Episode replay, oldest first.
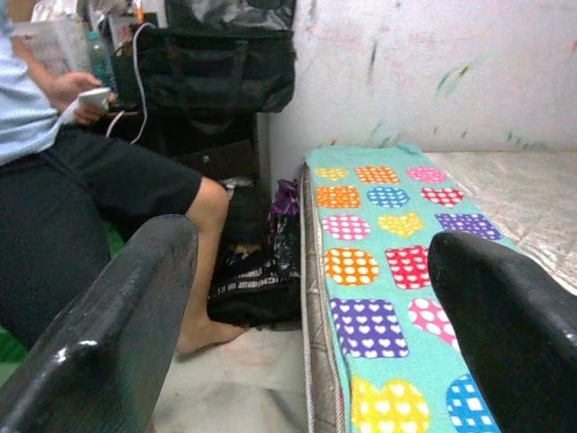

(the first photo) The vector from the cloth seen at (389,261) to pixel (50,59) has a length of 1.130 metres.
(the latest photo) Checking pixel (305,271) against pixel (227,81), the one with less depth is pixel (305,271).
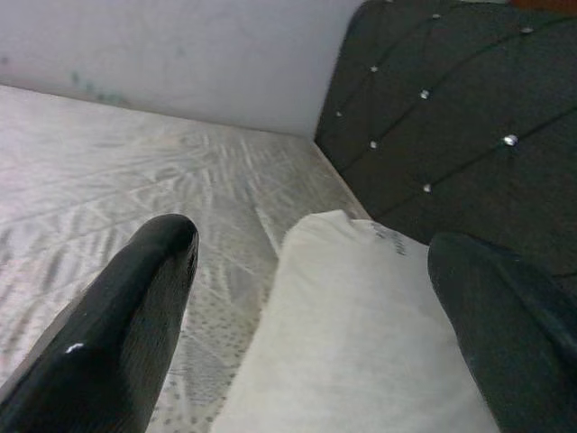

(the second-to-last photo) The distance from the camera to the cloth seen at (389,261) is 0.794 metres.
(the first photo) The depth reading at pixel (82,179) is 0.692 metres.
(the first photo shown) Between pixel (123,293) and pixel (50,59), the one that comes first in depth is pixel (123,293).
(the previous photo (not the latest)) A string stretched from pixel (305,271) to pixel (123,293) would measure 0.794 metres.
